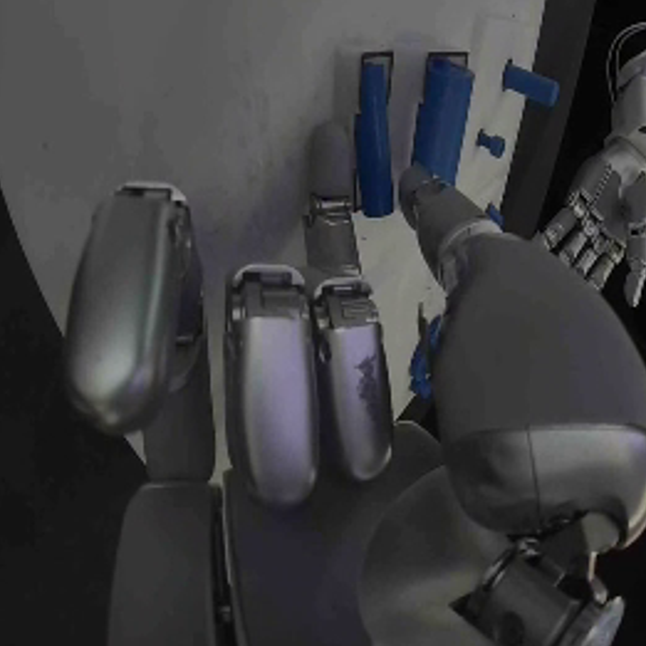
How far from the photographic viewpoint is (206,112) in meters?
0.089

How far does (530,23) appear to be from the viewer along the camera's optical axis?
0.665 ft

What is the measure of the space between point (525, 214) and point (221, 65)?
0.560m

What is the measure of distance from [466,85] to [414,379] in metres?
0.266

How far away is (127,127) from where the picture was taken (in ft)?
0.249

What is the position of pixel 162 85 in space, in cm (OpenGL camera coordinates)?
(-4.6, 4.8, -7.6)

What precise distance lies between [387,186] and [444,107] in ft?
0.137

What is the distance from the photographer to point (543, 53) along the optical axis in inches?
10.05

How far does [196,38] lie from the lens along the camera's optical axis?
0.075 meters

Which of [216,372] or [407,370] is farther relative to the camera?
[407,370]

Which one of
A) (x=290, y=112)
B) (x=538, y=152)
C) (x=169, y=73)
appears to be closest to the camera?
(x=169, y=73)

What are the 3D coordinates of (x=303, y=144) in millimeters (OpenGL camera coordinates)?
(-9, 54, -119)

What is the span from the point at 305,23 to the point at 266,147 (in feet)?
0.122

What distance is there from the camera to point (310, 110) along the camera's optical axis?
113mm

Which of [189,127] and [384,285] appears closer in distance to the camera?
[189,127]

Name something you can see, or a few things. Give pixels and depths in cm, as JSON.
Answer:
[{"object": "white plate", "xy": [129, 13], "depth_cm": 6.1}]

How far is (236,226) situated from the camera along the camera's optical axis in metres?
0.117

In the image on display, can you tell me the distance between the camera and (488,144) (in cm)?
20.0
